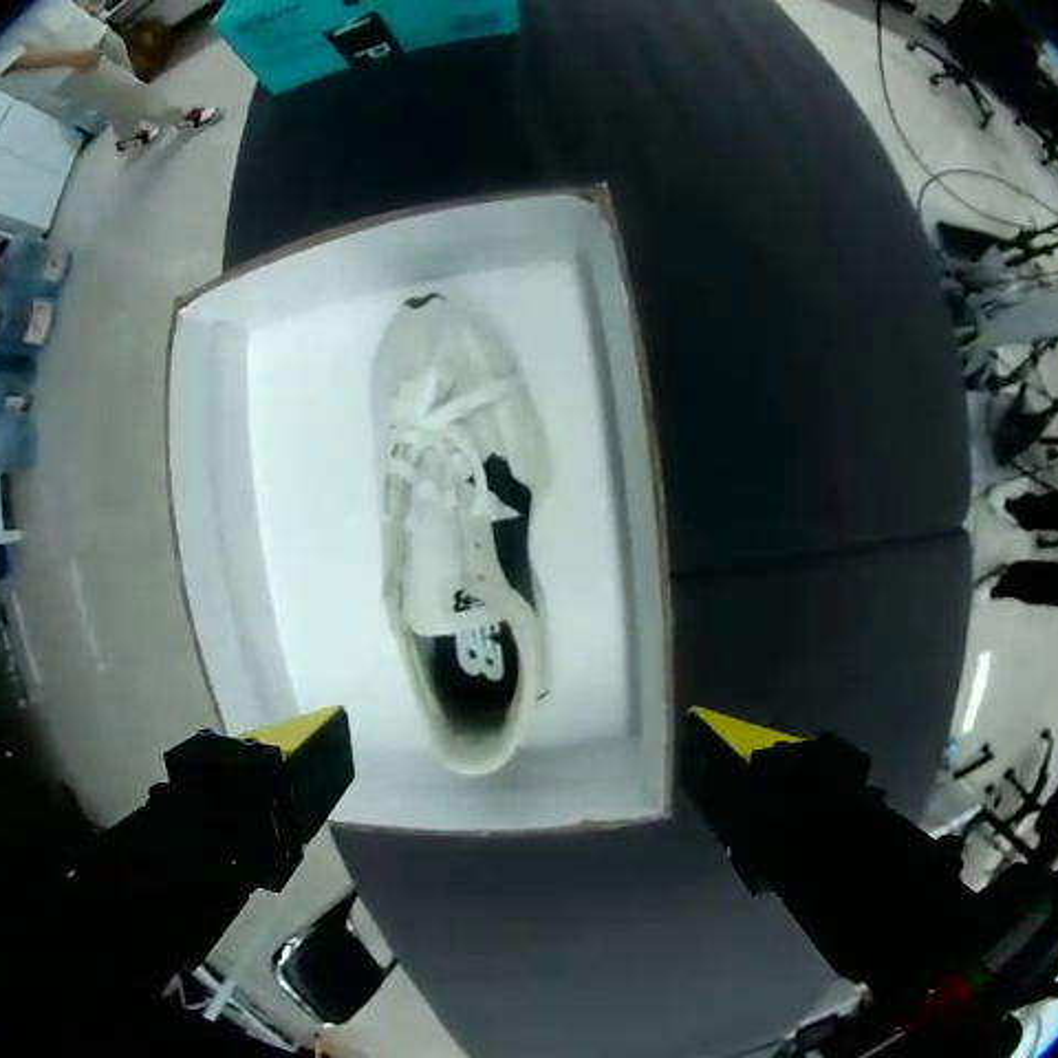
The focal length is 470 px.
* **the sneaker at (463, 452) width, estimated:** 8.2 centimeters
* **distance the sneaker at (463, 452) to the white shoebox at (278, 512):** 18.9 centimeters
* **closest to lens, the white shoebox at (278, 512) or the sneaker at (463, 452):** the sneaker
